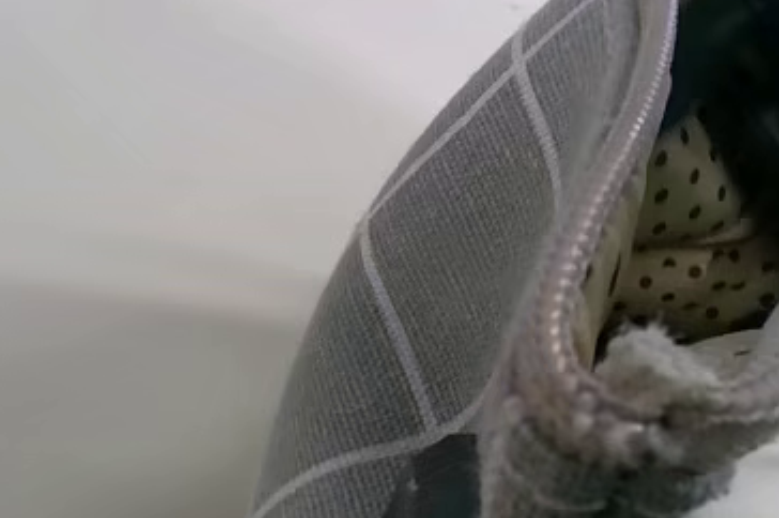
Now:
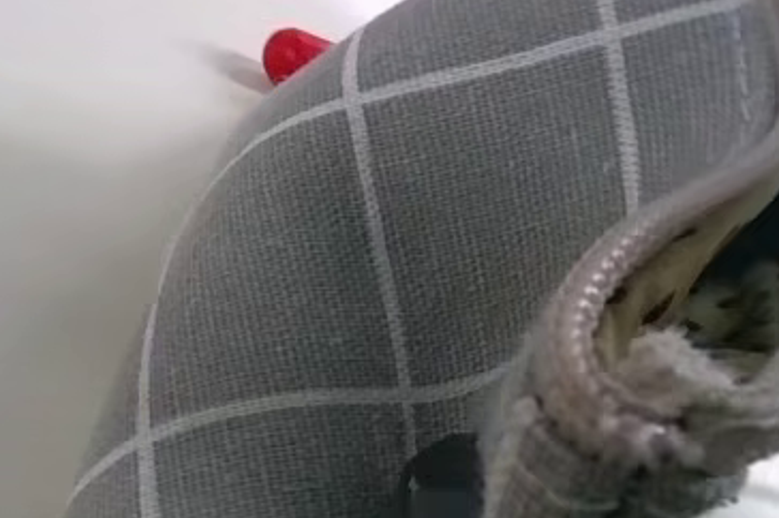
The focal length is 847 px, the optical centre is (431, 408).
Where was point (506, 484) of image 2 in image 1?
on the gripper
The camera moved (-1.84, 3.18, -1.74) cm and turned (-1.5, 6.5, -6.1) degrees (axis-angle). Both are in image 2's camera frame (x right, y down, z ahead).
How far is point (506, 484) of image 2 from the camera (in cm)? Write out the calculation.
Same point in image 1: it moves with the camera, so can't triangulate
Estimated depth ~ 6.0 cm
